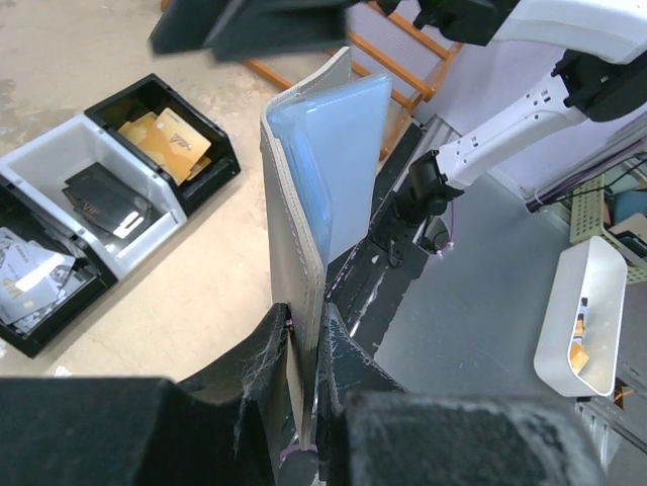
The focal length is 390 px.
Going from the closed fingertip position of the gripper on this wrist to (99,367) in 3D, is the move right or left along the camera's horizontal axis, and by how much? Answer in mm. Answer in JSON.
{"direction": "left", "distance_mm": 266}

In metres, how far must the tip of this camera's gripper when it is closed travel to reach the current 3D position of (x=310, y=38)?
0.159

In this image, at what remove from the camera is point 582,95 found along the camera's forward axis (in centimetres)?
45.2

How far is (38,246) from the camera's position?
0.474 meters

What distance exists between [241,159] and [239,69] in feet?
0.662

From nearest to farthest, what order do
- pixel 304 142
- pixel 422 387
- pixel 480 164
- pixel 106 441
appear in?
pixel 106 441 → pixel 304 142 → pixel 480 164 → pixel 422 387

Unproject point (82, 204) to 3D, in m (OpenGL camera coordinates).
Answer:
(-0.323, 0.056, -0.511)

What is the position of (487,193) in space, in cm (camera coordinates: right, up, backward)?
(35.2, 11.6, -86.7)

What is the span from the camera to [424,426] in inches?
1.27

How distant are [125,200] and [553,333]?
0.752m

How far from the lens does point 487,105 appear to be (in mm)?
828

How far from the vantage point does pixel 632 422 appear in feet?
2.436

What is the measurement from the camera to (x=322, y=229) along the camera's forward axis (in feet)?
0.386

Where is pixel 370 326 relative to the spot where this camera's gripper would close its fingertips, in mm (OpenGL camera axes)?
(74, -101, -475)

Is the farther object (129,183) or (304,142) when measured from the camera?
(129,183)

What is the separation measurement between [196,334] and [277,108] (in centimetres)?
45.0

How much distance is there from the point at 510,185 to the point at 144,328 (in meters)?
0.807

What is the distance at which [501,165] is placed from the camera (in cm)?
90.0

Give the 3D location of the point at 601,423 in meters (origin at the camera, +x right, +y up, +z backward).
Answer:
(0.513, -0.333, -0.731)

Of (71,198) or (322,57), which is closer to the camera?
(71,198)

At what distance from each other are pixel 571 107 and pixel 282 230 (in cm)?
48.7

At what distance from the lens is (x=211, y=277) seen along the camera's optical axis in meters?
0.561

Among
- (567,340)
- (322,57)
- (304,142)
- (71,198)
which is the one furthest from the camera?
(322,57)

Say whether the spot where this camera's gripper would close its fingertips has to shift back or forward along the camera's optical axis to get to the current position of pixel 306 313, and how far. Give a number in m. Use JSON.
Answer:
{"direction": "back", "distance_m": 0.039}

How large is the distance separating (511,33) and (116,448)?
0.425 metres

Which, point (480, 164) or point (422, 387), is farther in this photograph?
point (422, 387)

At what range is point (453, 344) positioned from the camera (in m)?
0.673
